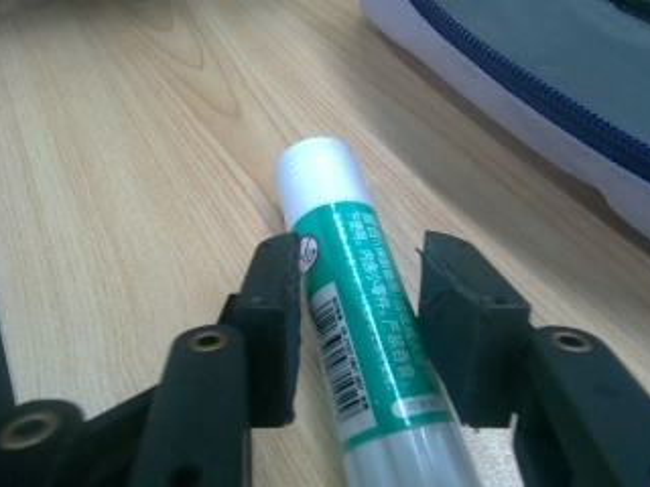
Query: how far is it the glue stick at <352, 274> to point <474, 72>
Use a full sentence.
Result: The real-world distance between the glue stick at <352, 274> and point <474, 72> is approximately 0.079m.
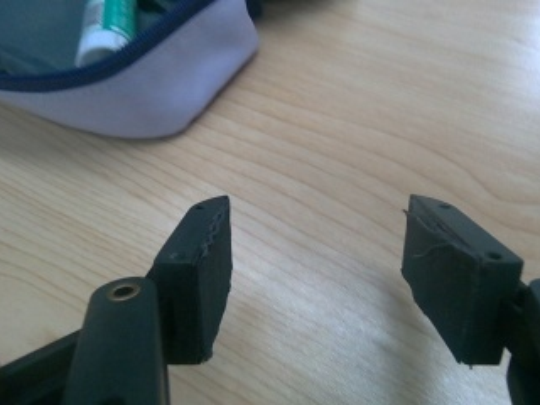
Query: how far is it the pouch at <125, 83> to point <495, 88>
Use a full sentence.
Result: The real-world distance between the pouch at <125, 83> and point <495, 88> is approximately 0.161m.
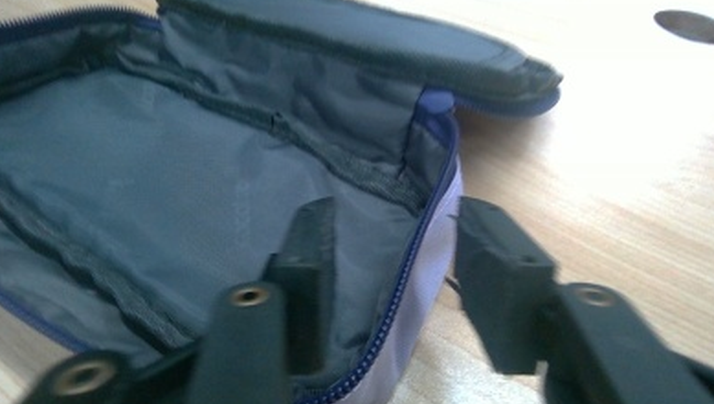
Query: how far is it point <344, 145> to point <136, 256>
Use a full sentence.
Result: The real-world distance between point <344, 145> and point <136, 256> is approximately 0.090m.
